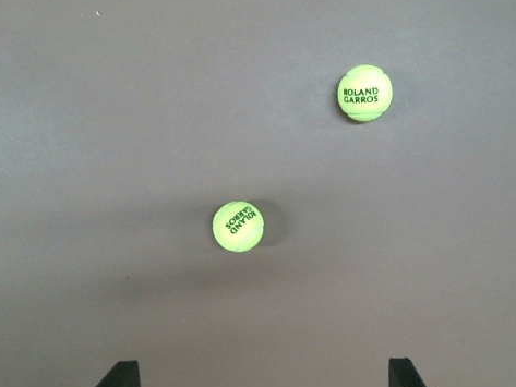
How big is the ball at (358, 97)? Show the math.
Real span: about 6.5 cm
Endpoints: (344, 110), (385, 75)
Apparent span = sqrt((385 - 344)^2 + (110 - 75)^2) = 54 px
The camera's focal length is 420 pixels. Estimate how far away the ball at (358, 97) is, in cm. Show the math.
Distance from the camera = focal length * real span / apparent span = 420 * 6.5 / 54 = 50.6 cm
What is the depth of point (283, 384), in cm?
64.7
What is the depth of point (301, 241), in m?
0.606
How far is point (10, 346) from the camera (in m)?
0.636
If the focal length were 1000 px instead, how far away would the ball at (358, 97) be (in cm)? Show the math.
Distance from the camera = focal length * real span / apparent span = 1000 * 6.5 / 54 = 120.4 cm
